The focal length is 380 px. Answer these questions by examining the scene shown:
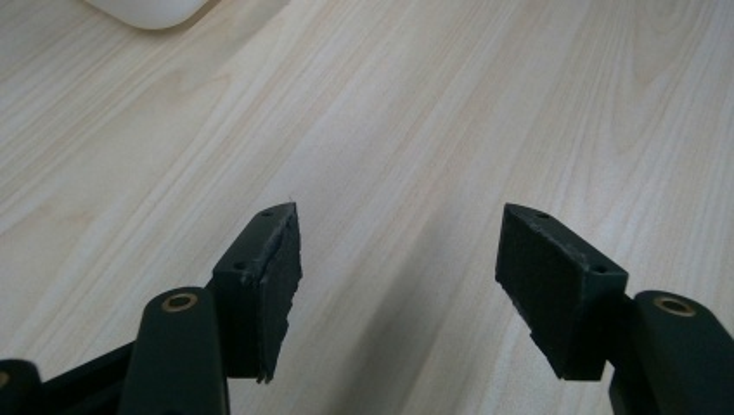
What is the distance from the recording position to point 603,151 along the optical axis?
0.16 meters

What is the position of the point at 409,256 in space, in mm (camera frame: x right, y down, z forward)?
(16, 18, 140)

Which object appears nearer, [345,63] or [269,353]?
[269,353]

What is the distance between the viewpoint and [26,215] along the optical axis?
143mm

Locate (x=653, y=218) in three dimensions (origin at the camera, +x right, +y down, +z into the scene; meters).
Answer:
(0.114, 0.004, 0.148)

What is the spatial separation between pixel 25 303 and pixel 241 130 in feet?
0.32

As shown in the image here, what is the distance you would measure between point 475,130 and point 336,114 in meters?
0.06

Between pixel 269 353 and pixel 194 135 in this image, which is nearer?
pixel 269 353

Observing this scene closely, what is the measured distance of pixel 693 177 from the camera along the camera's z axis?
156mm

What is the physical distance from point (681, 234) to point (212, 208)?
18.4cm

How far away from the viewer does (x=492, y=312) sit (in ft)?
0.44

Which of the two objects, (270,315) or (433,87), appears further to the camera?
(433,87)

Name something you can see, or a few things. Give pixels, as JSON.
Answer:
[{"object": "tray", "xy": [153, 9]}]

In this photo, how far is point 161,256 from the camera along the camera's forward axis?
13.8 centimetres

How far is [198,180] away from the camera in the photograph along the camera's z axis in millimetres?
150

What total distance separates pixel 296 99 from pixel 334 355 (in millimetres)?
108

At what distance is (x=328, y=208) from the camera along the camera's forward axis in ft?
0.48

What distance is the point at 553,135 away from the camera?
0.16 meters
